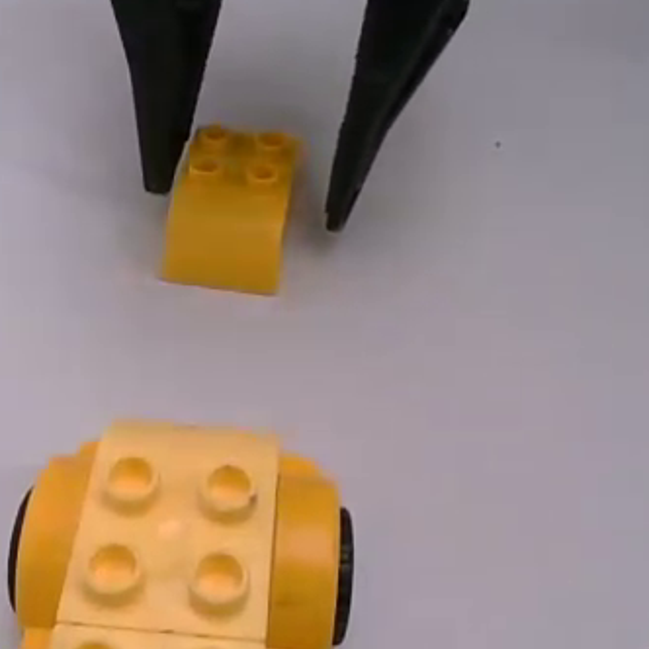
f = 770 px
open gripper how much for the yellow block at pixel (233, 186) in centimetres? Leave out the unit.
3.1
Camera-to-yellow block at pixel (233, 186) range in centimetres? Leave out the unit.
20.6
